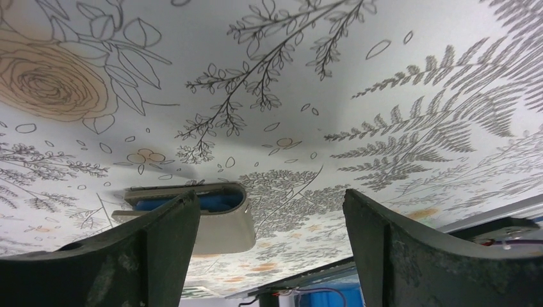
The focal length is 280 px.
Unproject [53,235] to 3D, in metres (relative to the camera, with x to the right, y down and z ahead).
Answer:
(-0.181, 0.064, 0.225)

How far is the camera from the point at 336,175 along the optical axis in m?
0.169

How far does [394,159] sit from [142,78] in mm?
132

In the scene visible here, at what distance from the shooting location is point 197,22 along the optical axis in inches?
2.96

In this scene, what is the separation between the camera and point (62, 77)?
87 millimetres

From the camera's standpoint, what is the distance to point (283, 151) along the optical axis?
5.48 inches

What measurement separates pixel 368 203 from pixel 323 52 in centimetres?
6.3

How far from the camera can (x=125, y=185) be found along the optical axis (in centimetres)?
15.8

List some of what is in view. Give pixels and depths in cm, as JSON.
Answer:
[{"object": "card holder", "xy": [220, 224], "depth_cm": 17.7}]

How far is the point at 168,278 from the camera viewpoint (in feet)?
0.332

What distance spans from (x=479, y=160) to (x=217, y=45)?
0.170 m

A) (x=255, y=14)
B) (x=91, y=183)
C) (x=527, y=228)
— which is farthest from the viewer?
(x=527, y=228)

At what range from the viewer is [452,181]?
19.3 cm

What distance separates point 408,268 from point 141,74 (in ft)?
0.328

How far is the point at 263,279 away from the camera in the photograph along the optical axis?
0.601 meters

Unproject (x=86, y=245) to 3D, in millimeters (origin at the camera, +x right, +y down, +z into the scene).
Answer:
(-49, 23, 71)

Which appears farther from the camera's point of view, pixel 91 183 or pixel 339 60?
pixel 91 183

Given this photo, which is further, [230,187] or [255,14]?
[230,187]
